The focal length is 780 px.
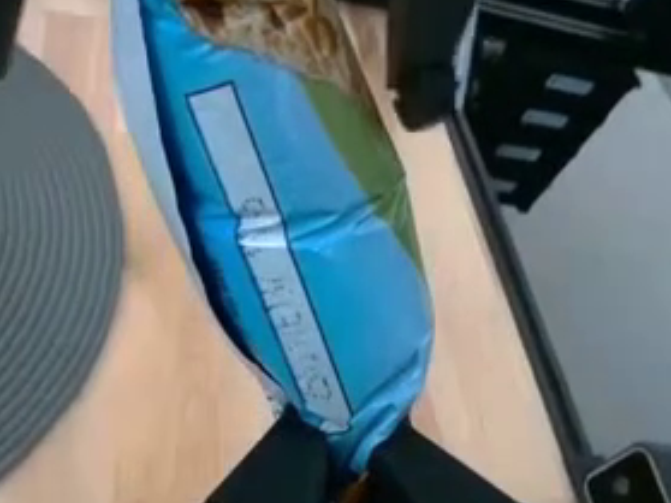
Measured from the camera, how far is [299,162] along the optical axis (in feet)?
0.293

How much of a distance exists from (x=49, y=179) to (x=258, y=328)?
356 millimetres

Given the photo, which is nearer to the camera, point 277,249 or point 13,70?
point 277,249

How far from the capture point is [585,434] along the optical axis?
16.84 inches

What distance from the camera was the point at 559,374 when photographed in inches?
17.89

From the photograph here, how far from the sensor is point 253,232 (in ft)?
0.295

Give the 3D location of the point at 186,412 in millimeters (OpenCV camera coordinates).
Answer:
(-69, 74, 349)

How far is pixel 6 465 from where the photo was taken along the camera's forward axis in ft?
0.987

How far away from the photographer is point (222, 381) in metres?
0.368

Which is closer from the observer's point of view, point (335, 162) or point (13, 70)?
point (335, 162)

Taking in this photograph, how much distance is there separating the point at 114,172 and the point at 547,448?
280 mm

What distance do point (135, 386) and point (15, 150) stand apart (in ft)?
0.523

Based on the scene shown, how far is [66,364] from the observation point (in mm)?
342

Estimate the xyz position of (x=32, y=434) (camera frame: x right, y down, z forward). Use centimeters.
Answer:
(-12.8, 7.7, 31.4)

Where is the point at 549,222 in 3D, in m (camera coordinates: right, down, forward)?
(0.589, -0.076, 2.235)

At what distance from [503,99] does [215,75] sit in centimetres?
72.0

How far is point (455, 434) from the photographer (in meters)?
0.399

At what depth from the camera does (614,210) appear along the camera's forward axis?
7.798 ft

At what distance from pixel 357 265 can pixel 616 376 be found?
6.498ft

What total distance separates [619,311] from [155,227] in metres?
1.871

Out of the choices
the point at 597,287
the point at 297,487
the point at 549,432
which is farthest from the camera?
the point at 597,287

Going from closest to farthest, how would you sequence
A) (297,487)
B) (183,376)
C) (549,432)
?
(297,487) < (183,376) < (549,432)

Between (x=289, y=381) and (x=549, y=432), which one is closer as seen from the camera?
(x=289, y=381)
